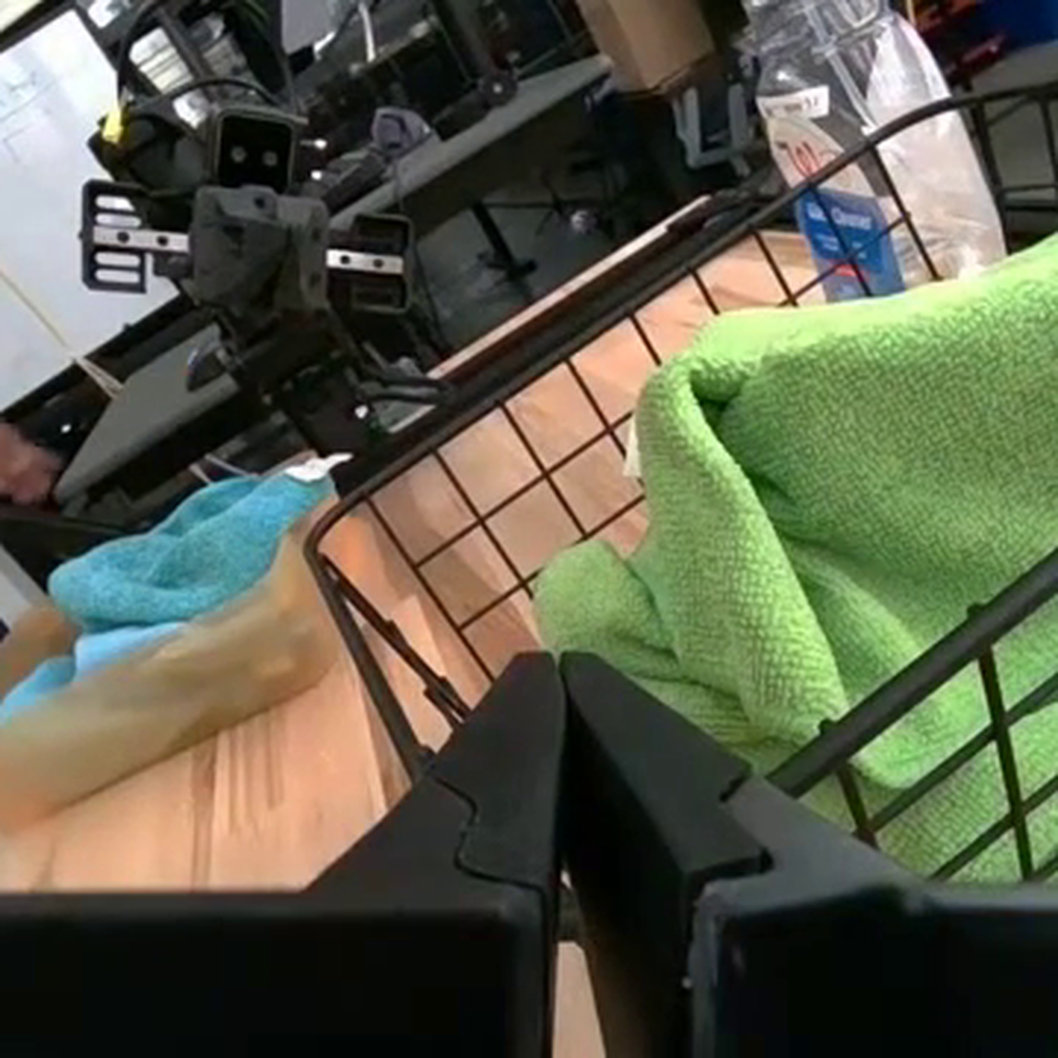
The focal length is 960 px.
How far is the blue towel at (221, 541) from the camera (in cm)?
56.6
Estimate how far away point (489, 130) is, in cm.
108.4
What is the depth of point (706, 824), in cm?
6.6
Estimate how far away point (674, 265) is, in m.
0.747
